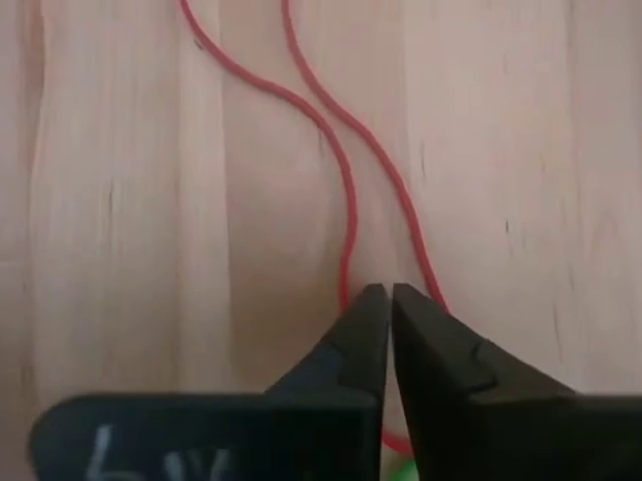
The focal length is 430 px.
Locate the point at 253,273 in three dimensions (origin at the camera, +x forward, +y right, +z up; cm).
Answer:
(10.5, -1.6, -0.8)

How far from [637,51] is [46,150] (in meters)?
0.15

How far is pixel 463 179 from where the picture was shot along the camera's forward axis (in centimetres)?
11.0

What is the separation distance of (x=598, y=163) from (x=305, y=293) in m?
0.09

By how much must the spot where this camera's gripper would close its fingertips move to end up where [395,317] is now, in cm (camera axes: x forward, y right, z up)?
(-1.3, 0.1, 0.2)

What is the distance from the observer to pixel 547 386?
0.197 feet

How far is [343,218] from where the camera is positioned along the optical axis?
0.11 metres

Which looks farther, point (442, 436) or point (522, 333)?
point (522, 333)

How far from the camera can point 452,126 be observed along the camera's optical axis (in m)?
0.11

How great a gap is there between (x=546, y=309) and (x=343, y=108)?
0.07m

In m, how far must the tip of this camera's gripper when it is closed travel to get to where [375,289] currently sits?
0.01

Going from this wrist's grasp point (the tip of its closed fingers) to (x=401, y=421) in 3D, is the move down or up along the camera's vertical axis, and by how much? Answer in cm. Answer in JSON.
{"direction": "down", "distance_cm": 2.6}

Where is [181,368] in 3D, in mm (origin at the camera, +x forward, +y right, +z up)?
(103, -33, -30)

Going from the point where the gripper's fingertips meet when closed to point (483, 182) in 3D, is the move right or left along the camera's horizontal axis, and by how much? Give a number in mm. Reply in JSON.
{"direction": "right", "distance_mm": 27}

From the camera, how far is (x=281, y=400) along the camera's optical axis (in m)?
0.04

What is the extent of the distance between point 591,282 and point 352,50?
0.285ft

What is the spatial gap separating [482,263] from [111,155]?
0.310 ft

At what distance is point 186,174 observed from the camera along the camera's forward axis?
0.10 meters

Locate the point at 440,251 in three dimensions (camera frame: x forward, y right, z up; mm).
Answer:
(108, 30, -3)

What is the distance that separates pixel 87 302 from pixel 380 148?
0.259 feet

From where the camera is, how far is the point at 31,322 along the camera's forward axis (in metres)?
0.10

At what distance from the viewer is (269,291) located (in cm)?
10.5

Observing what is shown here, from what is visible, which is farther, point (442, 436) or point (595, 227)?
point (595, 227)

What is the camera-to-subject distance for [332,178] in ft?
0.35
